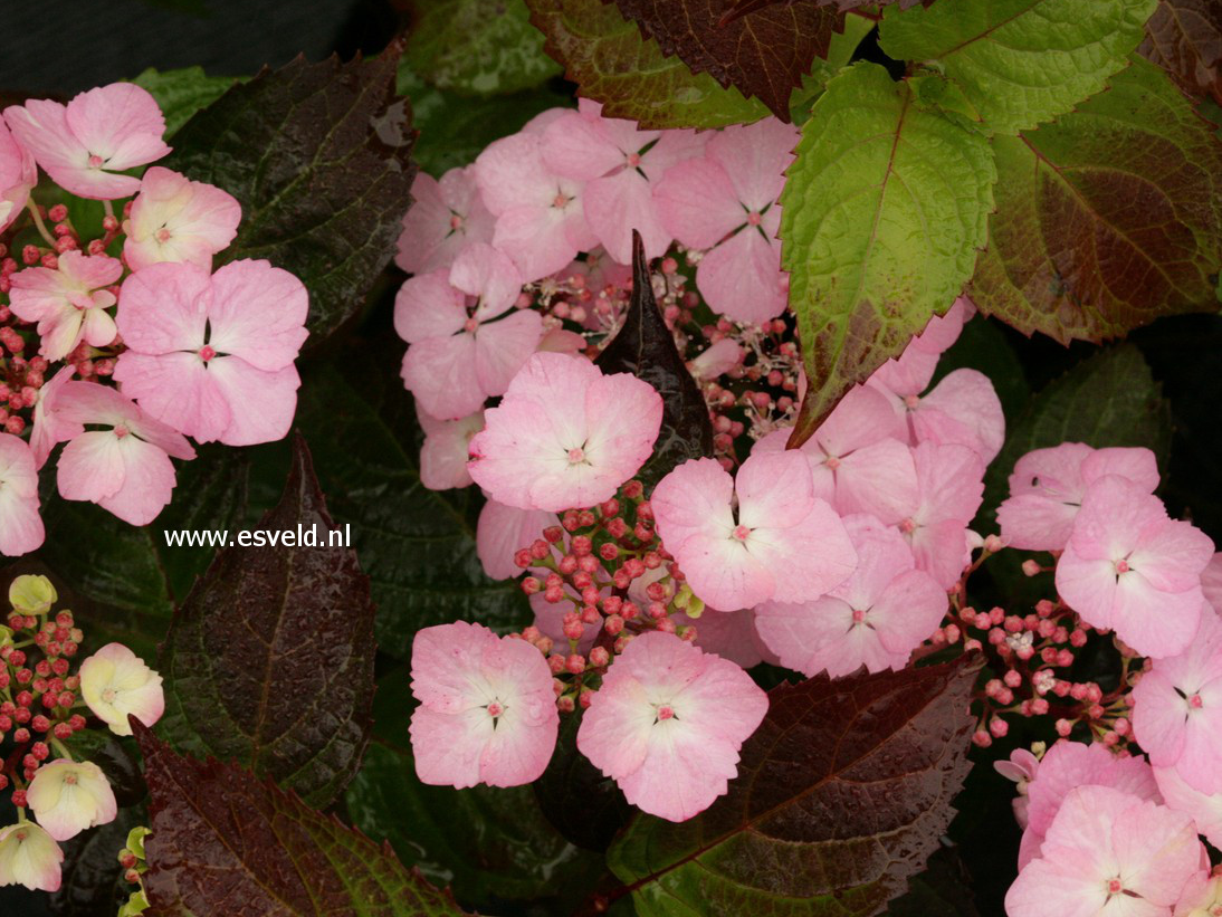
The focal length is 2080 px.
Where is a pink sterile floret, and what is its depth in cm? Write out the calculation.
Pixel: (751, 531)
Endpoints: (654, 499), (855, 564)
Apparent span = sqrt((855 - 654)^2 + (564 - 499)^2) = 211 px
Actual span: about 4.2 cm
Depth = focal length * actual span / apparent span = 2080 * 4.2 / 211 = 41.4 cm
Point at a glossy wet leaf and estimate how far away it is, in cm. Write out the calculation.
Pixel: (877, 229)
Endpoints: (803, 440), (906, 85)
Apparent span = sqrt((906 - 803)^2 + (440 - 85)^2) = 370 px
Actual span: about 7.6 cm
Depth = focal length * actual span / apparent span = 2080 * 7.6 / 370 = 42.7 cm
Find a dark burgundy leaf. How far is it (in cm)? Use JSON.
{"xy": [815, 808], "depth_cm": 42.2}
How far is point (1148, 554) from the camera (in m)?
0.42
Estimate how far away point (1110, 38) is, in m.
0.42
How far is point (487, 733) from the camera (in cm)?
41.6
